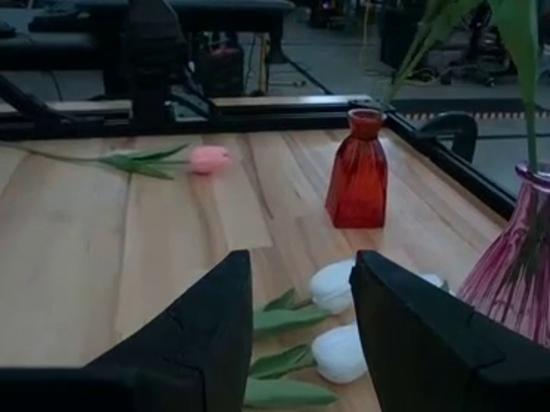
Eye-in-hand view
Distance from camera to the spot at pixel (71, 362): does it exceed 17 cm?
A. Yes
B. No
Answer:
A
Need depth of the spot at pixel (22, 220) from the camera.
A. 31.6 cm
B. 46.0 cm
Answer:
B
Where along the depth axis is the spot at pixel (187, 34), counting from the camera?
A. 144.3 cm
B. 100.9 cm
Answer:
B
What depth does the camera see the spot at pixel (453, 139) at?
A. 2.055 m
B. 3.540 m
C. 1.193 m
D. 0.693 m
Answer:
D
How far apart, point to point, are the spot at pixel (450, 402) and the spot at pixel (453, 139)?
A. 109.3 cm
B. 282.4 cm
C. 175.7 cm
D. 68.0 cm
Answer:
D
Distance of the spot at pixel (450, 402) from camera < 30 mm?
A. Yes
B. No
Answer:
B
